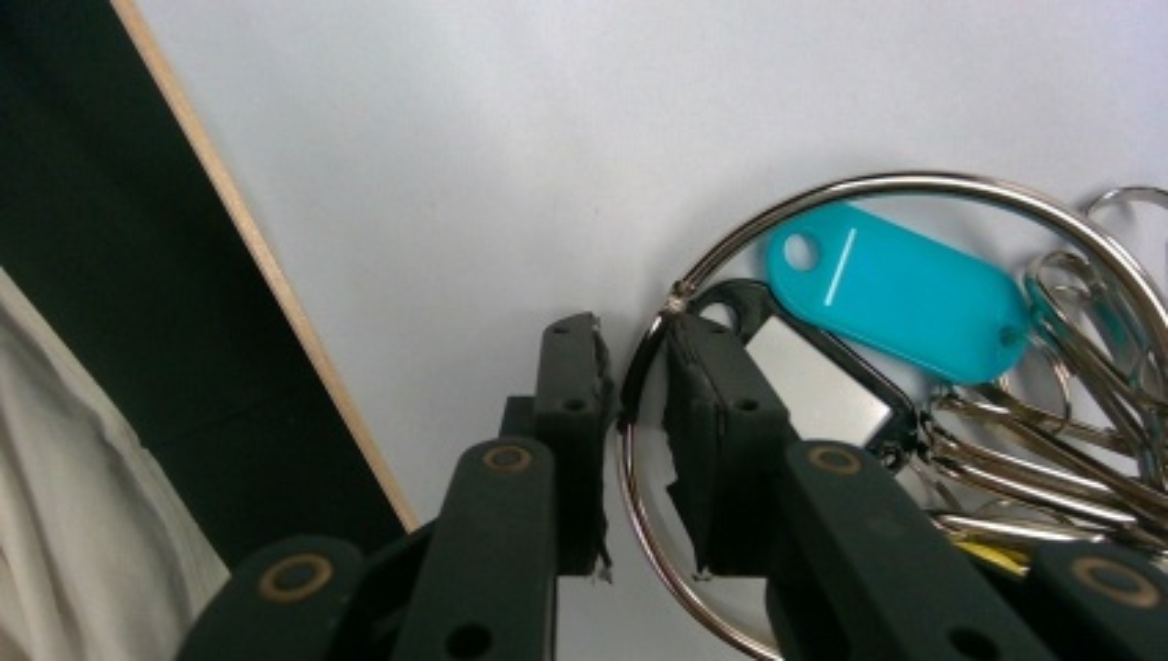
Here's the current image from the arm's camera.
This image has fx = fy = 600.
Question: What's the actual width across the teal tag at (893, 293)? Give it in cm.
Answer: about 2.0 cm

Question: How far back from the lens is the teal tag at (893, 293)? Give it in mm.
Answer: about 100 mm

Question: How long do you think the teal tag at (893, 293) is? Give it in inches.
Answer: about 1.8 in

